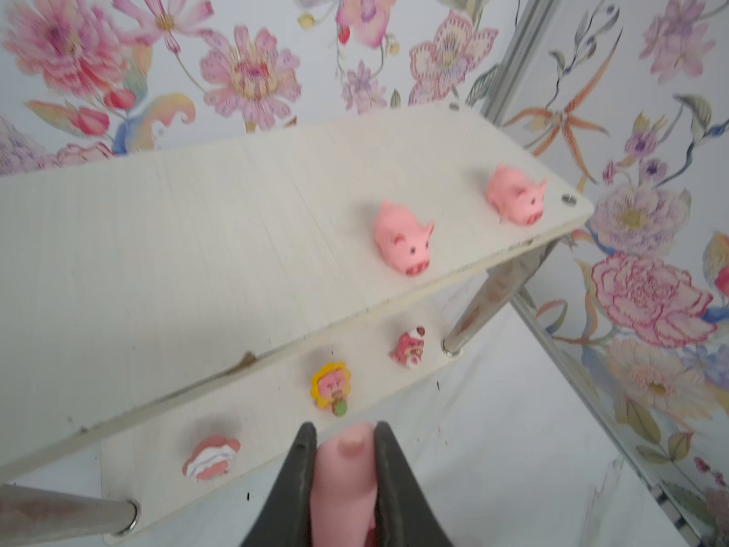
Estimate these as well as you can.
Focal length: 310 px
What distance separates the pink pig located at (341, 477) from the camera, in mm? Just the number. 84
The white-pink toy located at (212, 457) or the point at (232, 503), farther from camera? point at (232, 503)
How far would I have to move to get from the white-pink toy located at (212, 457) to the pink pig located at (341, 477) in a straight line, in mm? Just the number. 312
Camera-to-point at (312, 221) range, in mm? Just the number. 224
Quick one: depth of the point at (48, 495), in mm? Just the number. 225
